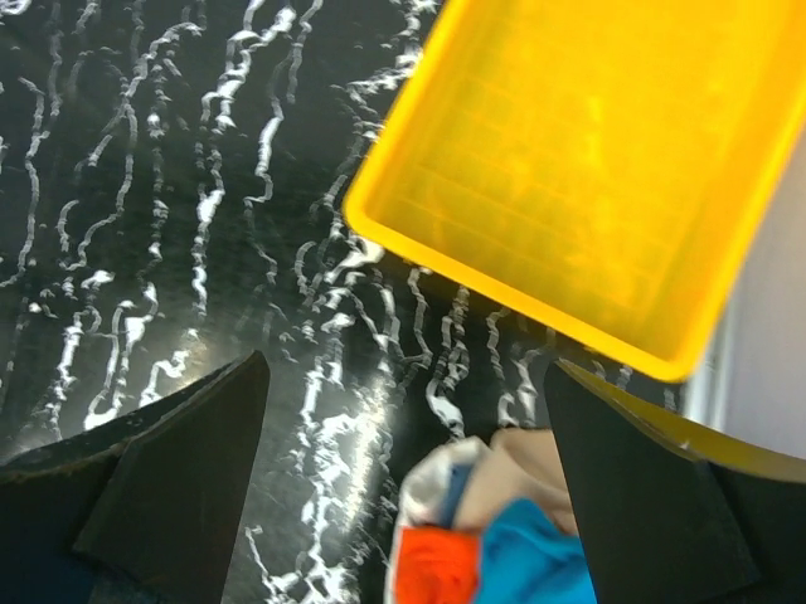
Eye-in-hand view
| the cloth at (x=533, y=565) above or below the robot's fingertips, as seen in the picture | below |
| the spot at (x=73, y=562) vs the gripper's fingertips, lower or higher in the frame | lower |
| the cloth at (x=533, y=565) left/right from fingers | 6.6 cm right |
